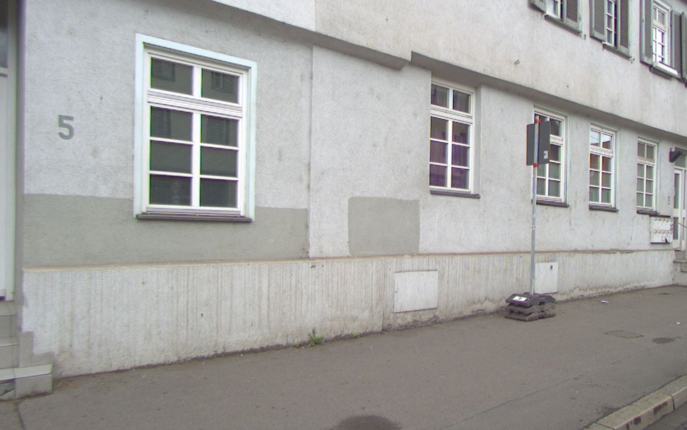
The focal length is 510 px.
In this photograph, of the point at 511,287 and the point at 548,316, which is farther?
the point at 511,287

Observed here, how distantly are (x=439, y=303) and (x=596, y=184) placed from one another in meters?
5.18

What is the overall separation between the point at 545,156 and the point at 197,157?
6.30 m

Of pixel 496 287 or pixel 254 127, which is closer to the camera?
pixel 254 127

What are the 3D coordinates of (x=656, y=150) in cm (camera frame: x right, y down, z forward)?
(749, -148, 1162)

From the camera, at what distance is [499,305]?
25.9 ft

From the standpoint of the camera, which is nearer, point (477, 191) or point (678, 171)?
point (477, 191)

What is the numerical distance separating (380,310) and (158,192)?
297cm

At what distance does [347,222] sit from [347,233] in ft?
0.44

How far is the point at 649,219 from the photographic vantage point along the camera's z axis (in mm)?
11163

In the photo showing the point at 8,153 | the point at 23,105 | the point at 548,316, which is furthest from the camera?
the point at 548,316

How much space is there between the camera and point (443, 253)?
7193 millimetres

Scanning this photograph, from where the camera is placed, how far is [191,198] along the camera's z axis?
213 inches

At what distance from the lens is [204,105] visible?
5.56 meters

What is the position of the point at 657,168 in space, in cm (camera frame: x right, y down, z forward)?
(755, -108, 1167)

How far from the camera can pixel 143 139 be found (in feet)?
17.1

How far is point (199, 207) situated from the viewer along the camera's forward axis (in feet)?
18.1

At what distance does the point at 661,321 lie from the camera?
7.10 m

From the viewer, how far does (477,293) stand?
25.1 feet

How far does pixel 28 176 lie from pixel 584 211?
351 inches

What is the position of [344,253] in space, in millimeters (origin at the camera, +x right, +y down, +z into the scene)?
(18, 464, 6367)

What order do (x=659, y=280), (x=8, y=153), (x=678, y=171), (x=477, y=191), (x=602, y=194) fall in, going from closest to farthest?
1. (x=8, y=153)
2. (x=477, y=191)
3. (x=602, y=194)
4. (x=659, y=280)
5. (x=678, y=171)

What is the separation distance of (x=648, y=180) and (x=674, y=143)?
1.48 meters
